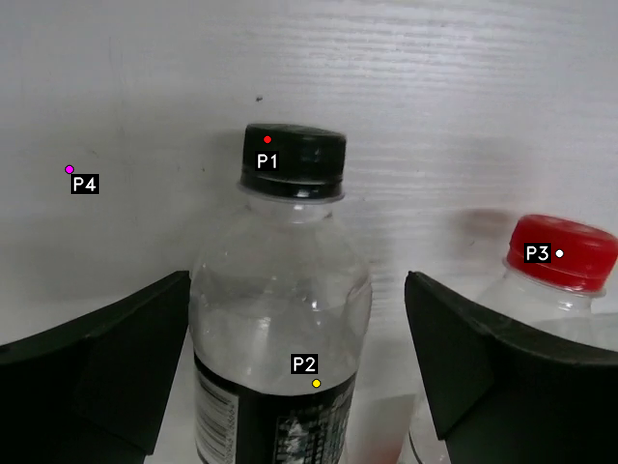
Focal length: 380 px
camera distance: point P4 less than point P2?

no

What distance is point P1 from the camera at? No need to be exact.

about 11 cm

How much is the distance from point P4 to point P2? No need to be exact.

about 11 cm

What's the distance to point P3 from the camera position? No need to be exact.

about 12 cm

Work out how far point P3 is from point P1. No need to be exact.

about 10 cm

